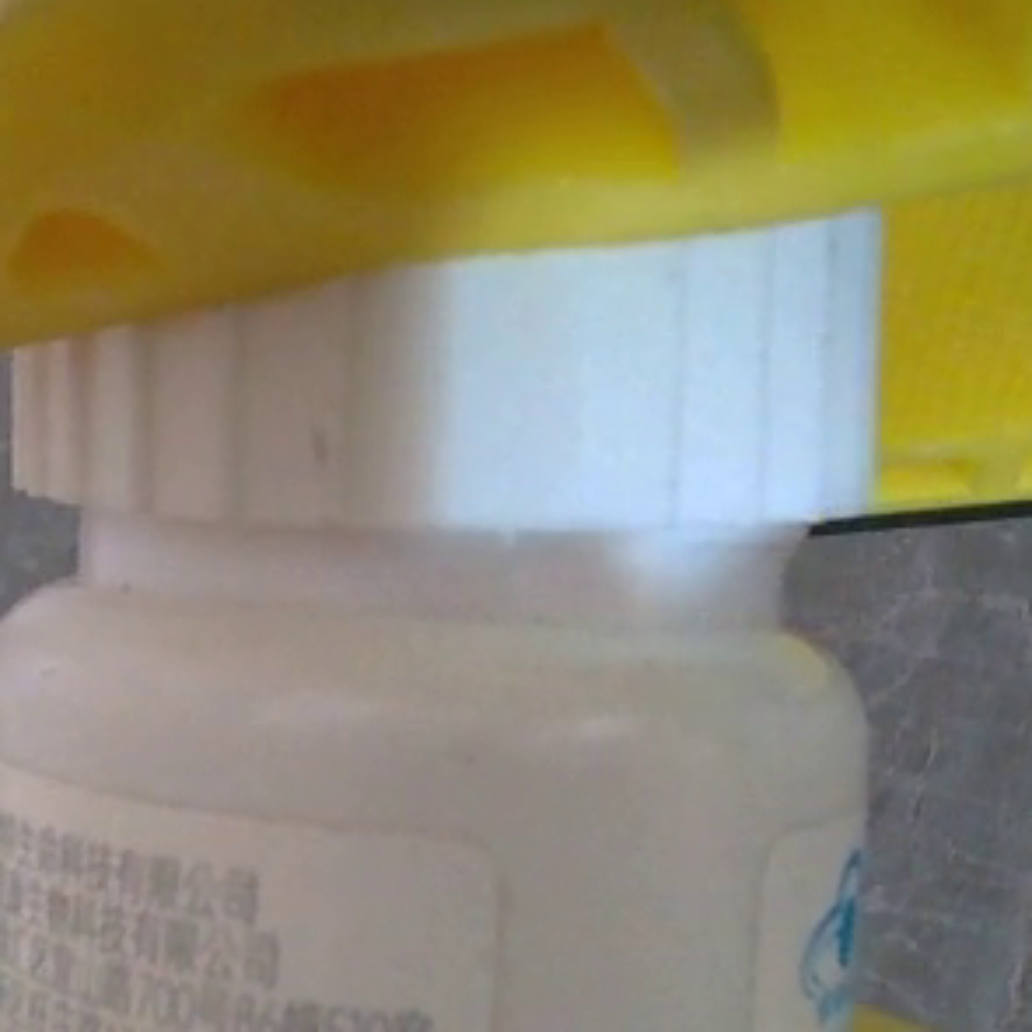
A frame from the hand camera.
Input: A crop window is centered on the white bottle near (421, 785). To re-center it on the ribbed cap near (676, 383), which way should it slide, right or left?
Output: right
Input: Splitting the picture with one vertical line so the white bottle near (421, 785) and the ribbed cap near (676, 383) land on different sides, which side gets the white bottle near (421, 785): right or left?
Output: left
